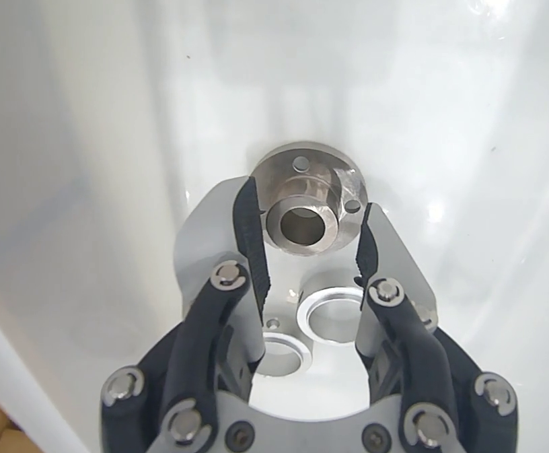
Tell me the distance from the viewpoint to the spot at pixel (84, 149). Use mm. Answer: 156
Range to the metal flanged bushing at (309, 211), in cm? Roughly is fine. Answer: 12
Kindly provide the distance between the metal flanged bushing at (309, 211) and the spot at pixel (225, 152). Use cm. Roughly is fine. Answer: 5
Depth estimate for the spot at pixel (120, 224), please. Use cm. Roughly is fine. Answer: 18
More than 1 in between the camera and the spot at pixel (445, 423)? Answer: Yep
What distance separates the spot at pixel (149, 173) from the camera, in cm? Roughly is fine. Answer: 16
